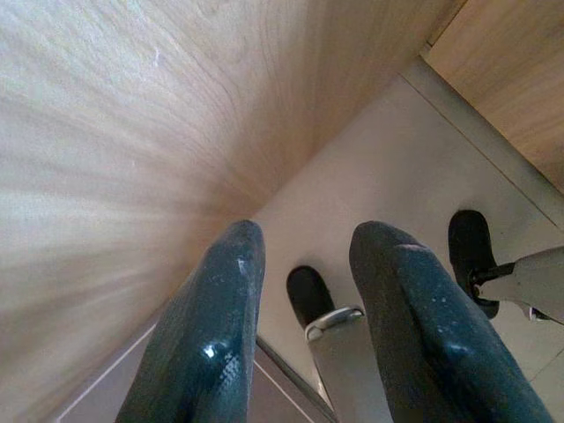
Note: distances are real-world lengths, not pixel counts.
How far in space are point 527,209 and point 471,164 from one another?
0.128 m

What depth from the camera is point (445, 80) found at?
2.048 feet

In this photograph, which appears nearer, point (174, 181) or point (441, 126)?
point (174, 181)

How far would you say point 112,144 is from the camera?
0.134 m

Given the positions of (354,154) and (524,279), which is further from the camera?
(354,154)

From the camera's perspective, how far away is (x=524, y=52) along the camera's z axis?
0.458 meters

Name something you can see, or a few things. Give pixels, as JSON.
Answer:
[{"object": "pale floor", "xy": [388, 176]}]

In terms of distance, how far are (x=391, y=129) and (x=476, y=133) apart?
0.148 meters

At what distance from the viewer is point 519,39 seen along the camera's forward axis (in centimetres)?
45.0

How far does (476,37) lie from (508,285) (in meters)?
0.351

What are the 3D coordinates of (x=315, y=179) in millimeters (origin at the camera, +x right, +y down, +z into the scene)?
(57, -55, 640)

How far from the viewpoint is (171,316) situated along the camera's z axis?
61 mm

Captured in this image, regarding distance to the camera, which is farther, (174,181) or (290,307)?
(290,307)

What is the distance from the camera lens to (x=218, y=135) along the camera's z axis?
0.686 feet

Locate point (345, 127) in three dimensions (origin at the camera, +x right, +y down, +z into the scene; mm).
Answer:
(110, -147, 636)

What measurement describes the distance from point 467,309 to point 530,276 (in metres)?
0.485

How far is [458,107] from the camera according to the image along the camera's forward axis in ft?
2.047

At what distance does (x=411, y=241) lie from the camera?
79mm
